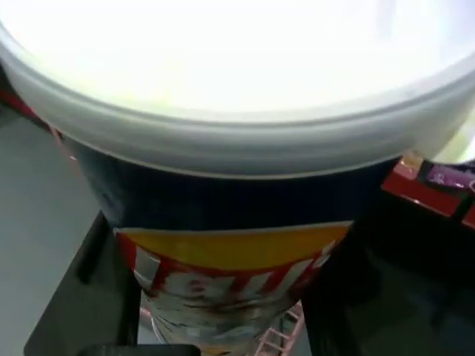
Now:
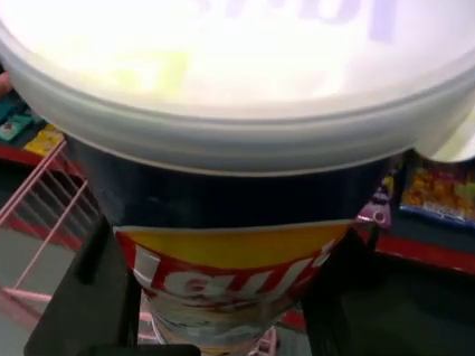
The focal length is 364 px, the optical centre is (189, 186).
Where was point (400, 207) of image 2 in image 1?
out of view
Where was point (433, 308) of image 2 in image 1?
out of view
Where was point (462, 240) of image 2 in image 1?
out of view
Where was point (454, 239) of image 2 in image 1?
out of view
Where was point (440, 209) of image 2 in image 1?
out of view
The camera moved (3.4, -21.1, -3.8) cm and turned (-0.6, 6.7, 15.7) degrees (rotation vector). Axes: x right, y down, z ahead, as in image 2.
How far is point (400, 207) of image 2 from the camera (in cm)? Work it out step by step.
Match in image 1: out of view, so can't triangulate
Depth ≈ 78.7 cm
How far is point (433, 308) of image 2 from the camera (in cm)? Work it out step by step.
Match in image 1: out of view, so can't triangulate
Depth ≈ 104.6 cm
